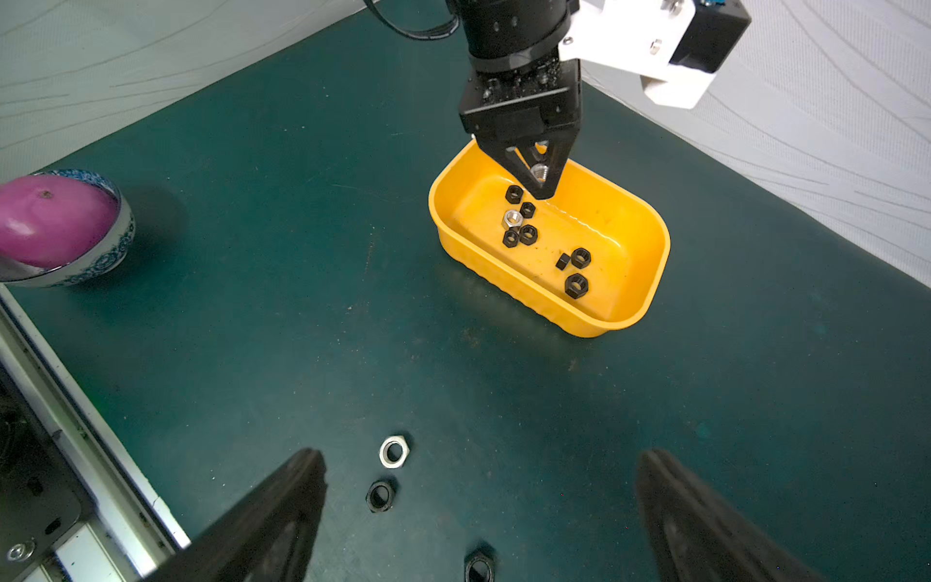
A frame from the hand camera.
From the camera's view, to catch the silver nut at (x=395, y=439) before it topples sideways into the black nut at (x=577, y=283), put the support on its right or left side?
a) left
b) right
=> b)
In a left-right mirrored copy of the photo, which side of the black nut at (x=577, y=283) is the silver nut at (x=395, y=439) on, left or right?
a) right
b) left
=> a)
